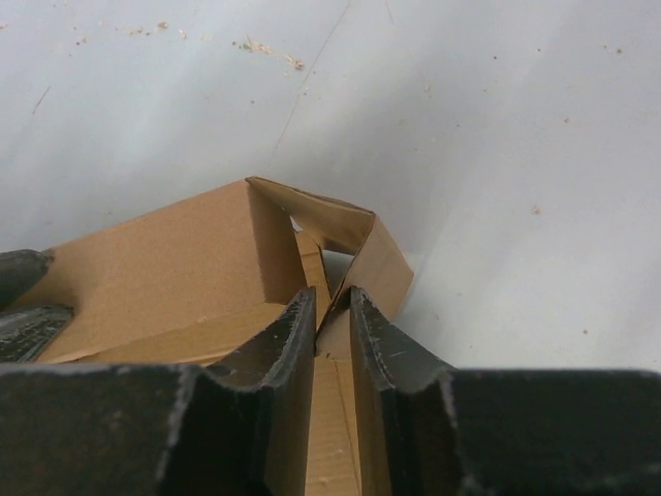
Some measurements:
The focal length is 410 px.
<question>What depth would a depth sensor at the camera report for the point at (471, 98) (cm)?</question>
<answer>24.1</answer>
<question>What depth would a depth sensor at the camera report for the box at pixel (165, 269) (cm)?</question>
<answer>15.7</answer>
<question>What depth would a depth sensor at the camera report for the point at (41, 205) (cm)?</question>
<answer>29.5</answer>
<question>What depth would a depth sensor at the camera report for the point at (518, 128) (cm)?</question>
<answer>23.1</answer>
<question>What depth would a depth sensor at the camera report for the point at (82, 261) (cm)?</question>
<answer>16.5</answer>
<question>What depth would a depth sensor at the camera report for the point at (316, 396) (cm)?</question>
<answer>22.4</answer>
